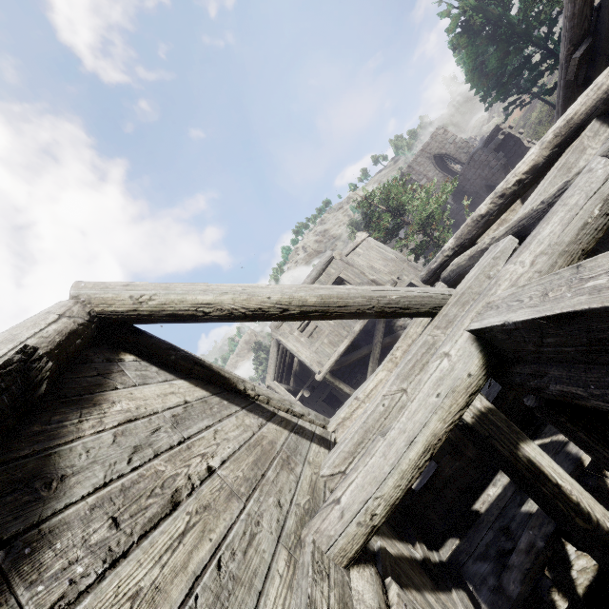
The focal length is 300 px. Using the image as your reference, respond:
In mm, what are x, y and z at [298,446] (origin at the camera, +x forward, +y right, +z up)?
(4277, -87, -1998)

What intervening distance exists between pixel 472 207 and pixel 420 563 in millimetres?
29802

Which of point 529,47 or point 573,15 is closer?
point 573,15

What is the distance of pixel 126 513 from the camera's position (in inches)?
64.9

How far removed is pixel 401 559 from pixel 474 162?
27.5 m

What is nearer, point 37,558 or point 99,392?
point 37,558

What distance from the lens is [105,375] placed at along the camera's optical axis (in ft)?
8.61

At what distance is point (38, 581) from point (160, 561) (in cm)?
54

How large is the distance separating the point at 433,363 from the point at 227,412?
2425 millimetres

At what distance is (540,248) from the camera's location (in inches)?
102

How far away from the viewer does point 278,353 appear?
15.7m

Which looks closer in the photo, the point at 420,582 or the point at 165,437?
the point at 165,437

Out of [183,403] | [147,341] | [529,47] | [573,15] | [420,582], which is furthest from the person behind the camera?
[529,47]

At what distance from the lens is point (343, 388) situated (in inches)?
530

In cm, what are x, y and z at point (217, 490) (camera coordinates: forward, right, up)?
(231, -66, -141)

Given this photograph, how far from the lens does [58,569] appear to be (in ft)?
4.05

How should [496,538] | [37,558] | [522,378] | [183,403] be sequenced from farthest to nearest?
1. [496,538]
2. [183,403]
3. [522,378]
4. [37,558]

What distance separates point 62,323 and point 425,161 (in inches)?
1296

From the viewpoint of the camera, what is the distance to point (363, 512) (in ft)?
7.72

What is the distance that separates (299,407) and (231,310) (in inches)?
122

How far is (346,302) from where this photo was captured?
3838 millimetres

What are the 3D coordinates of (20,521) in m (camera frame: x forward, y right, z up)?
(1.29, -1.20, -0.92)

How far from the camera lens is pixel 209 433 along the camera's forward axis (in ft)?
9.73
